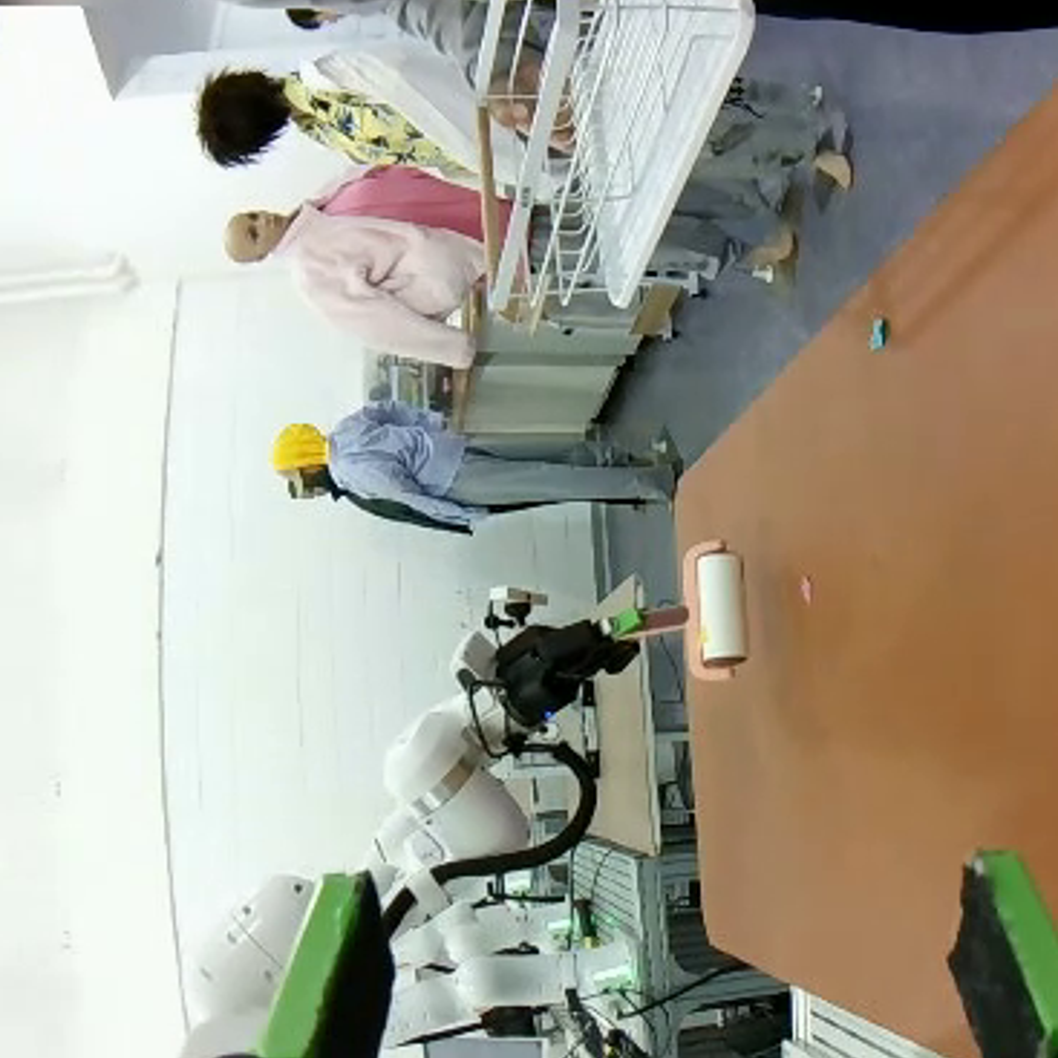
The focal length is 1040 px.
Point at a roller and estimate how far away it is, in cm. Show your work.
Location: (713, 566)
Opposite edges: (712, 540), (718, 678)
Size in pixels = √((718 − 712)² + (678 − 540)²) = 138 px
True size ≈ 13.4 cm
Depth = focal length × true size / size in pixels = 1040 × 13.4 / 138 = 101.0 cm
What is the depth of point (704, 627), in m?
1.00
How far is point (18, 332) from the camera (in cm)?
358.1
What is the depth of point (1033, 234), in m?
0.58
